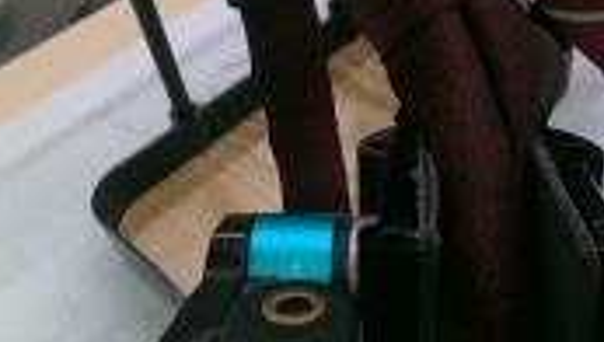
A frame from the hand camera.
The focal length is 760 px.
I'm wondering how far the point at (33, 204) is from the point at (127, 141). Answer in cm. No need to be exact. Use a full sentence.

distance from the point at (127, 141) to the point at (33, 204) is roughly 5 centimeters

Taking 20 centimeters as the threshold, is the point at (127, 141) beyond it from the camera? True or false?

True

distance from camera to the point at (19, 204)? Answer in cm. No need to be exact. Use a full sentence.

The camera sees the point at (19, 204) at a depth of 35 centimeters.

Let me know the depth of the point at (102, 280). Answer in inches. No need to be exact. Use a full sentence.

The distance from the camera to the point at (102, 280) is 12 inches.

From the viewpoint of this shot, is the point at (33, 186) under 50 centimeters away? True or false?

True

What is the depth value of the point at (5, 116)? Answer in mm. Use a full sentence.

Relative to the camera, the point at (5, 116) sits at a depth of 423 millimeters.

